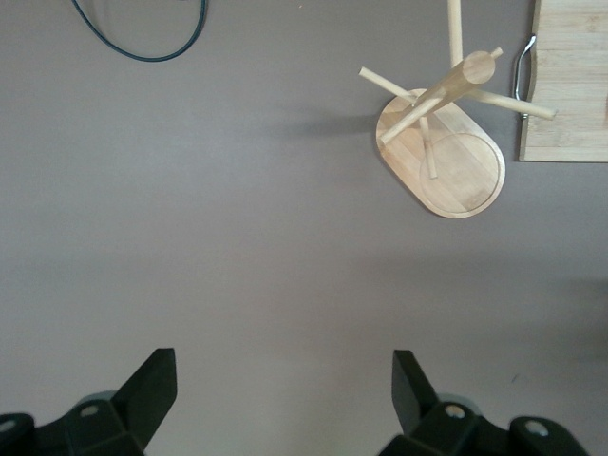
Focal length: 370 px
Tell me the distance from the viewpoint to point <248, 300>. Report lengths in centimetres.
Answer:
62.0 cm
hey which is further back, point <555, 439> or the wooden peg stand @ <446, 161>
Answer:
the wooden peg stand @ <446, 161>
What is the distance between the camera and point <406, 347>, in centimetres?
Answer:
61.5 cm
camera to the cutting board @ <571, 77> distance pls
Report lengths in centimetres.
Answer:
52.2 cm
